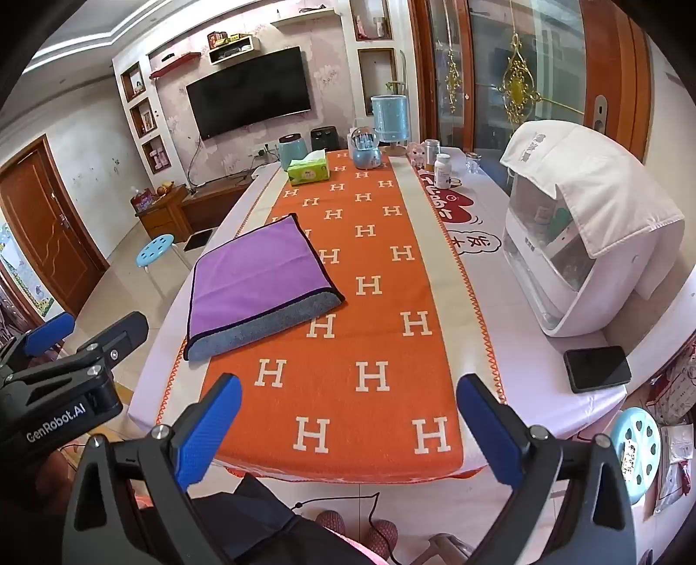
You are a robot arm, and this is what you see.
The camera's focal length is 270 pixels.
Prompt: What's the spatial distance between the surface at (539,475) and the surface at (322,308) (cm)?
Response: 40.8 centimeters

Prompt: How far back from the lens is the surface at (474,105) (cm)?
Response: 75.6 centimeters

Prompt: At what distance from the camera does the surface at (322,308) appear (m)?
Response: 0.443 meters

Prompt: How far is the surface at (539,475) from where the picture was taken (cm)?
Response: 4.8 centimeters

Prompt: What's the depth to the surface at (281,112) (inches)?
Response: 74.3 inches

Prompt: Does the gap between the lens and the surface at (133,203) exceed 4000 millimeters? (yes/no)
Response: No

